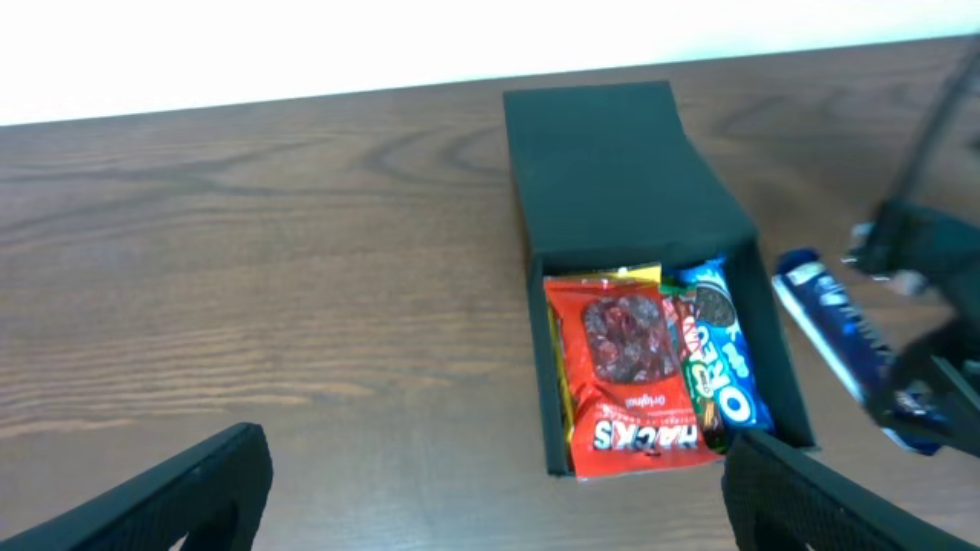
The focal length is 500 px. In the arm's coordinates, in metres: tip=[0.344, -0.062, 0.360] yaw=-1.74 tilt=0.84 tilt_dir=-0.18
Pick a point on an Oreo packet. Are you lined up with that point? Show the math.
Oreo packet: pixel (723, 360)
Where the gripper would land if it went straight down: (483, 472)
Error right in the image ≈ 0.205 m
Error up in the image ≈ 0.092 m
Image right, in the arm's axes = (cos(yaw), sin(yaw)) = (cos(-1.74), sin(-1.74)) = (-0.168, -0.986)
Image up, in the arm's axes = (-sin(yaw), cos(yaw)) = (0.986, -0.168)
Move = error right × image right + error up × image up = 0.205 × (-0.168, -0.986) + 0.092 × (0.986, -0.168) = (0.056, -0.218) m
Goal = tip + move = (0.344, -0.062) + (0.056, -0.218) = (0.400, -0.280) m
Distance to move = √(0.056² + (-0.218)²) = 0.225 m
Lined up (within 0.02 m)? 0.225 ≥ 0.02, so no
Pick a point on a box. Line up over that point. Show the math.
Box: pixel (628, 204)
Where the gripper would land if it went straight down: (483, 472)
Error right in the image ≈ 0.130 m
Error up in the image ≈ 0.234 m
Image right, in the arm's axes = (cos(yaw), sin(yaw)) = (cos(-1.74), sin(-1.74)) = (-0.168, -0.986)
Image up, in the arm's axes = (-sin(yaw), cos(yaw)) = (0.986, -0.168)
Move = error right × image right + error up × image up = 0.130 × (-0.168, -0.986) + 0.234 × (0.986, -0.168) = (0.209, -0.167) m
Goal = tip + move = (0.344, -0.062) + (0.209, -0.167) = (0.553, -0.229) m
Distance to move = √(0.209² + (-0.167)²) = 0.268 m
Lined up before moving (within 0.02 m)? 0.268 ≥ 0.02, so no
